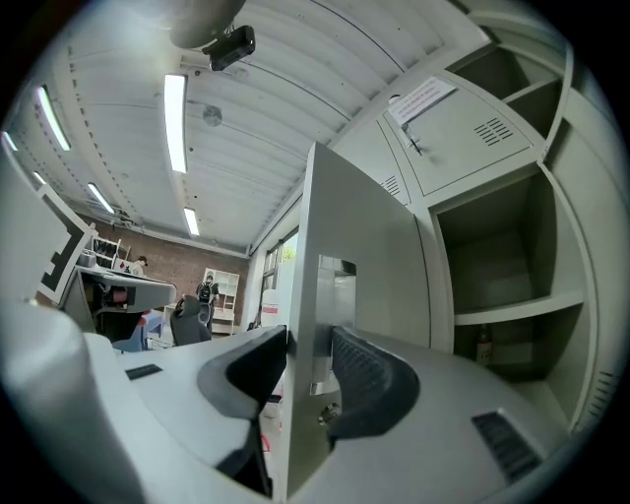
The depth of the surface at (x=241, y=184) is 211 centimeters.
Between the surface at (x=220, y=226) and the surface at (x=276, y=127), the distance is 287 centimeters.
The surface at (x=264, y=246) appears at a camera distance of 382 centimeters.
The distance separating the surface at (x=273, y=128) and the surface at (x=241, y=184) is roughly 109 centimeters.
Looking at the surface at (x=280, y=344) and the surface at (x=220, y=226), what sits nearer the lens is the surface at (x=280, y=344).
The surface at (x=285, y=220) appears at a camera distance of 259 centimeters.
Between the surface at (x=280, y=344) and the surface at (x=264, y=246), the distance is 393 centimeters.
In this image, the depth of the surface at (x=273, y=128) is roughly 131 centimeters.
